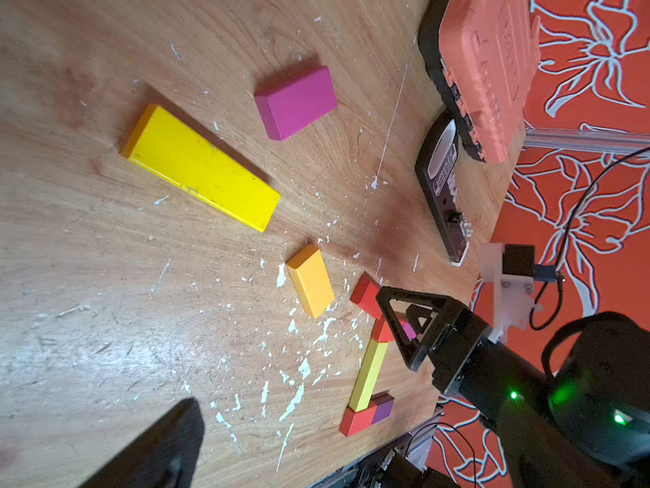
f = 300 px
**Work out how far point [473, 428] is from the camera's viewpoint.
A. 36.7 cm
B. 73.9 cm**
B.

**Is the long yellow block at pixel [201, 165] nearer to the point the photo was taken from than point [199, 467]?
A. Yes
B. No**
A.

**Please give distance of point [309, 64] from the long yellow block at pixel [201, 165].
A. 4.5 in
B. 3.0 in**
A.

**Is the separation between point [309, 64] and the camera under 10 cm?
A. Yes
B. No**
B.

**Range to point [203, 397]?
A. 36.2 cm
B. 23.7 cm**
B.

